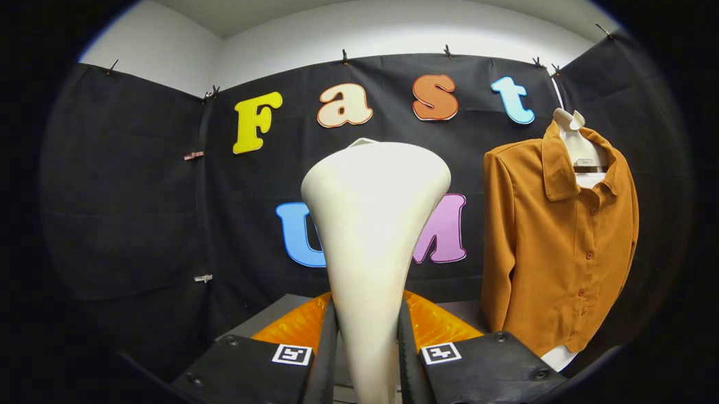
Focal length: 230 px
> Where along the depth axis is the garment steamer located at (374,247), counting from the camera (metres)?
0.113 metres
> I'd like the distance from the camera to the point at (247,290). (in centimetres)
101.1 centimetres
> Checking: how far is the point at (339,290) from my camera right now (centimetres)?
11.5 centimetres
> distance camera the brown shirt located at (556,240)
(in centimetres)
27.8 centimetres
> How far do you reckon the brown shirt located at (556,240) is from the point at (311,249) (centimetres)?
86.9 centimetres
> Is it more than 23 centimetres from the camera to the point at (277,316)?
Yes
